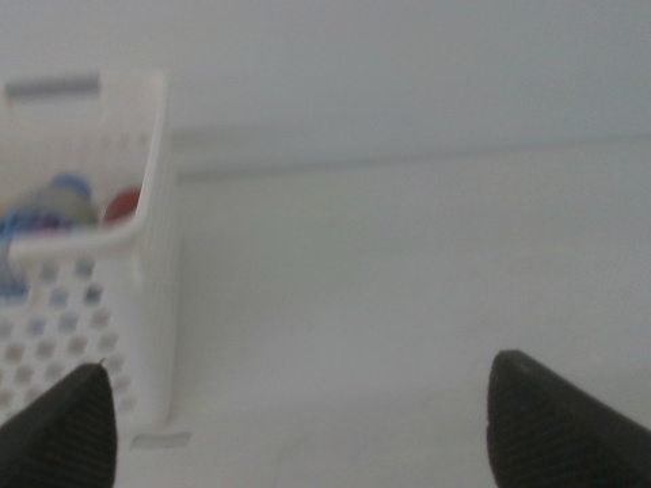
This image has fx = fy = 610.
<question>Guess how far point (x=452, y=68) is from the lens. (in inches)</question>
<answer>24.8 inches</answer>
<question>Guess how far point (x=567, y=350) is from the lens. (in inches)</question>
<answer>16.5 inches</answer>
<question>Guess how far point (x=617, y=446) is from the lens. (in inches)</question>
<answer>3.3 inches</answer>
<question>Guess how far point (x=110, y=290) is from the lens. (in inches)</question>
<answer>10.8 inches</answer>
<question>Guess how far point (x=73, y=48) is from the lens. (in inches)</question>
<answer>21.7 inches</answer>
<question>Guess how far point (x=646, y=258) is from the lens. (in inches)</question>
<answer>20.2 inches</answer>
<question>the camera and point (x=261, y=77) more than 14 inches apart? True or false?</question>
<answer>True</answer>
